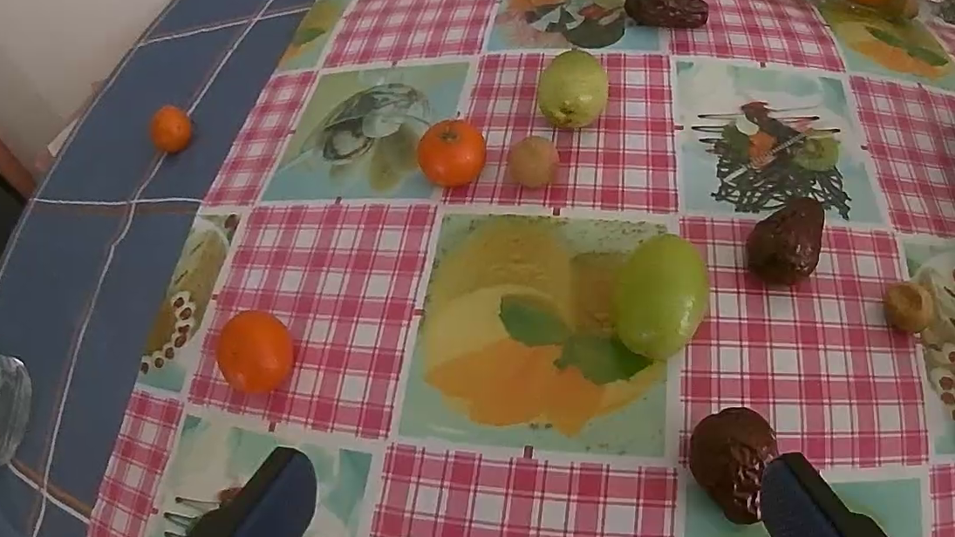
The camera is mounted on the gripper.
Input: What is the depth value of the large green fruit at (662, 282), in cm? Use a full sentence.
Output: From the viewpoint of this photo, the large green fruit at (662, 282) is 20.8 cm away.
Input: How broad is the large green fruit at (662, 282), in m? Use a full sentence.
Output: The estimated width of the large green fruit at (662, 282) is 0.039 m.
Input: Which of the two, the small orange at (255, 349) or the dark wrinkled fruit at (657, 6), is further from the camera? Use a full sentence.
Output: Of the small orange at (255, 349) and the dark wrinkled fruit at (657, 6), the camera is farther from the dark wrinkled fruit.
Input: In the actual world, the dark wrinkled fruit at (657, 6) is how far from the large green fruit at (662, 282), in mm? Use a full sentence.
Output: The straight-line distance between the dark wrinkled fruit at (657, 6) and the large green fruit at (662, 282) is 205 mm.
